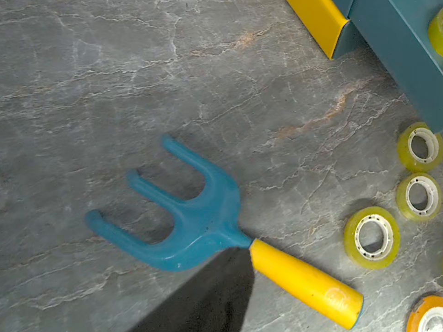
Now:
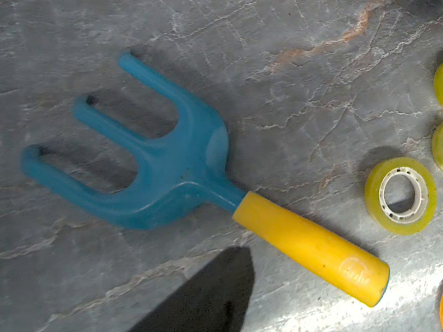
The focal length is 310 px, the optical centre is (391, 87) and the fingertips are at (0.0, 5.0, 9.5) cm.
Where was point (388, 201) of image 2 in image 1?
[362, 243]
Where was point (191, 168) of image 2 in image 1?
[213, 222]
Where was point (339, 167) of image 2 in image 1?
[323, 217]
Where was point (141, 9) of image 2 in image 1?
[176, 103]
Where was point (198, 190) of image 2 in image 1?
[217, 239]
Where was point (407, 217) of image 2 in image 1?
[377, 255]
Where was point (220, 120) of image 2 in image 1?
[234, 184]
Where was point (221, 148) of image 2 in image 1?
[234, 206]
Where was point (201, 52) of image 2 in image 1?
[219, 132]
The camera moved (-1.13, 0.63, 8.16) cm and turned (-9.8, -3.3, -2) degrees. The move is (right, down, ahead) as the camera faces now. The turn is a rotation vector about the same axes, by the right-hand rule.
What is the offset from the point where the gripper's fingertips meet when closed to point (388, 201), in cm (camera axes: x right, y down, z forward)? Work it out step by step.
In image 1: (362, 243)
Lens distortion: small, but non-square pixels can throw off triangulation
Depth by eye ≈ 22.5 cm
Right of the camera ≈ -0.2 cm
Down from the camera ≈ 7.7 cm
From the fingertips = (right, down, depth) − fingertips = (-0.2, 7.7, 22.5) − (0.0, 5.0, 9.5) = (-0.2, 2.7, 13.0) cm
Between the fingers? no
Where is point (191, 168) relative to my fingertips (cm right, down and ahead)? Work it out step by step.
In image 1: (213, 222)
Lens distortion: small
Without the rotation = (213, 222) rotated by (9.8, 3.3, 2) degrees = (241, 154)
Parallax in x = 241 − 191 = 50 px
Pixels from centre = 241 − 391 = -150 px
Depth = (focal length × move right − pixels from centre × move ahead) / parallax = (310 × (-1.13) − (-150) × 8.16) / 50 = (-350.3 − (-1224)) / 50 = 873.7 / 50 = 17.5 cm
Right of the camera ≈ -11.4 cm
Down from the camera ≈ 4.3 cm
From the fingertips = (right, down, depth) − fingertips = (-11.4, 4.3, 17.5) − (0.0, 5.0, 9.5) = (-11.4, -0.7, 8.0) cm
Between the fingers? no
